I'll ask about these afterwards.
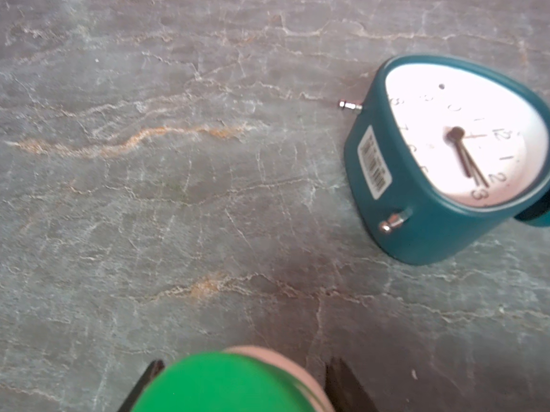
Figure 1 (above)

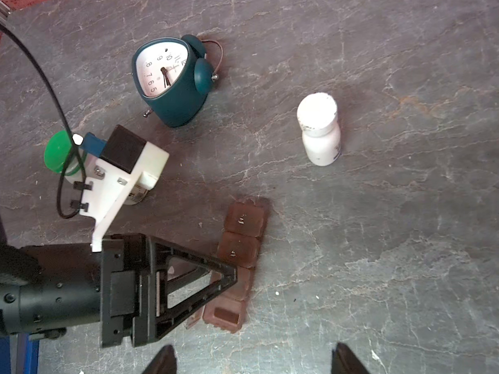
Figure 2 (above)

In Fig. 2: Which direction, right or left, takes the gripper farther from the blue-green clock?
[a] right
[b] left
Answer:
[a] right
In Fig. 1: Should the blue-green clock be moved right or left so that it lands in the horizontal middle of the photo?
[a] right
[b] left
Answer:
[b] left
